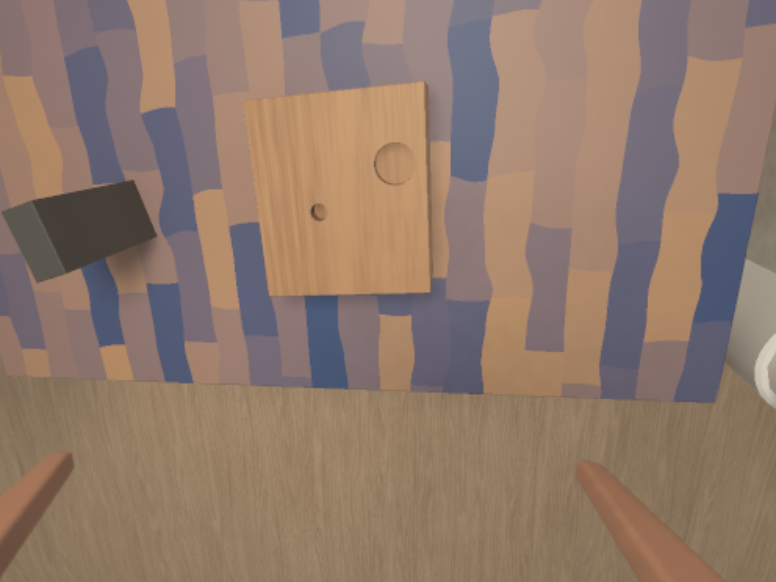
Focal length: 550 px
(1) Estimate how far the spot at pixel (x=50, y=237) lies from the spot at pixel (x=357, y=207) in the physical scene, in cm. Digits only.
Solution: 22.2
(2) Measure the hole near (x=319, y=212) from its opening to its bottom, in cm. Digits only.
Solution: 1.2
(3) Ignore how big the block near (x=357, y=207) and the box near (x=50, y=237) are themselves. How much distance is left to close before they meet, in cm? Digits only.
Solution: 12.6
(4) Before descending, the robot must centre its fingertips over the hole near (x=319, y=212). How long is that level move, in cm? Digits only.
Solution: 7.6
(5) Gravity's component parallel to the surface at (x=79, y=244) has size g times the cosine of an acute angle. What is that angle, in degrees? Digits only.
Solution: 0
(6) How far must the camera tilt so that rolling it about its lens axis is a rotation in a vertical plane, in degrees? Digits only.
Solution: 72
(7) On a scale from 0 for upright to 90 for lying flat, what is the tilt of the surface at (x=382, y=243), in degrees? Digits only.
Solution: 90
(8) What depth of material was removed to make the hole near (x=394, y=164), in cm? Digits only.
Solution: 1.0
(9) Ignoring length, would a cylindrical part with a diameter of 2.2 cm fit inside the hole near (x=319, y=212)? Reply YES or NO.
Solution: NO
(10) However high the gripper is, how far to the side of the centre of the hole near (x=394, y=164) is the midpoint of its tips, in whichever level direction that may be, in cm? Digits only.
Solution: 3.8
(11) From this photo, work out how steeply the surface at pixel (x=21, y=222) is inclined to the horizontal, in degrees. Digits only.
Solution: 0
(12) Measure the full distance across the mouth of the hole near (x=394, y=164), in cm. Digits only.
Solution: 3.0
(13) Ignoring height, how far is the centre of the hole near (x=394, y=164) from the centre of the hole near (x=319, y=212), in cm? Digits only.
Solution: 6.7
